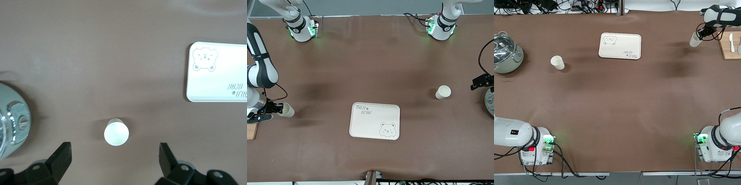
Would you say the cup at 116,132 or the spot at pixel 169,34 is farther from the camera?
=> spot at pixel 169,34
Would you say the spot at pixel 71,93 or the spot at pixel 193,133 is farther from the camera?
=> spot at pixel 193,133
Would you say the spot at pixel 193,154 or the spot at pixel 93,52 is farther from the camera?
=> spot at pixel 193,154
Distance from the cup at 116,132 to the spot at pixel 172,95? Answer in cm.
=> 25.5
